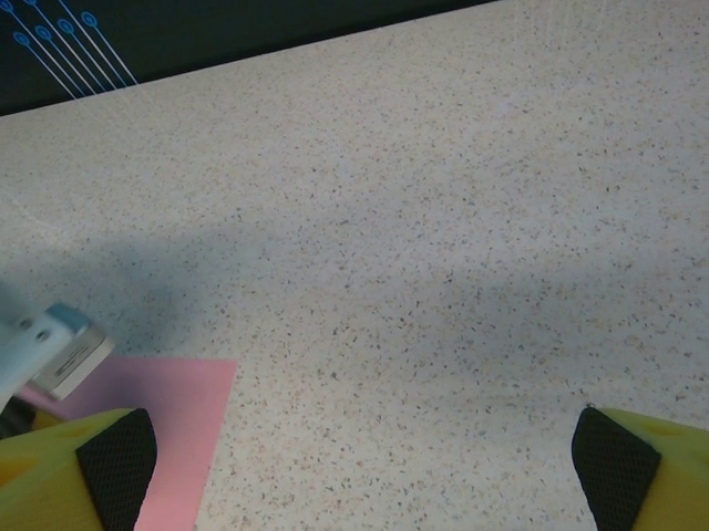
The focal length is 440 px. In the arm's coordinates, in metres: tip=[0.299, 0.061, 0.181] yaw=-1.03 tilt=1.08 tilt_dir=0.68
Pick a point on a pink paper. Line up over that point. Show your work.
Pink paper: pixel (183, 393)
Spot straight below the gripper: (446, 510)
Gap right in the image ≈ -0.180 m
Gap up in the image ≈ 0.080 m
Image right, in the arm's axes = (cos(yaw), sin(yaw)) = (cos(-1.03), sin(-1.03)) = (0.515, -0.857)
Image up, in the arm's axes = (-sin(yaw), cos(yaw)) = (0.857, 0.515)
Move = gap right × image right + gap up × image up = -0.180 × (0.515, -0.857) + 0.080 × (0.857, 0.515) = (-0.024, 0.195) m
Target = tip + move = (0.299, 0.061) + (-0.024, 0.195) = (0.275, 0.256) m
Distance to move = √((-0.024)² + 0.195²) = 0.196 m
Lined up already (within 0.02 m)? 0.196 ≥ 0.02, so no
